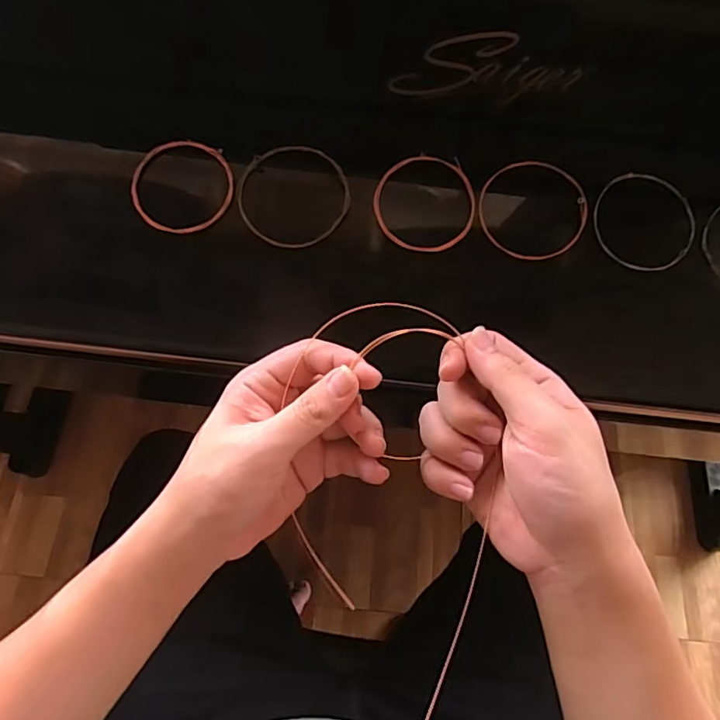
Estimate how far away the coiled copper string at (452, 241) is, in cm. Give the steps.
Edges: (372, 204), (476, 204)
Actual size ≈ 7.3 cm
Size in pixels = 476 - 372 = 104 px
Focal length ≈ 540 px
Depth = focal length · actual size / size in pixels = 540 · 7.3 / 104 = 37.9 cm
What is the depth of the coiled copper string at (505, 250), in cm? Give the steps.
Edges: (477, 211), (589, 211)
Actual size ≈ 7.8 cm
Size in pixels = 589 - 477 = 112 px
Depth = focal length · actual size / size in pixels = 540 · 7.8 / 112 = 37.6 cm
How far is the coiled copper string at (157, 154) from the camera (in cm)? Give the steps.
Edges: (130, 187), (234, 187)
Actual size ≈ 7.2 cm
Size in pixels = 234 - 130 = 104 px
Depth = focal length · actual size / size in pixels = 540 · 7.2 / 104 = 37.4 cm
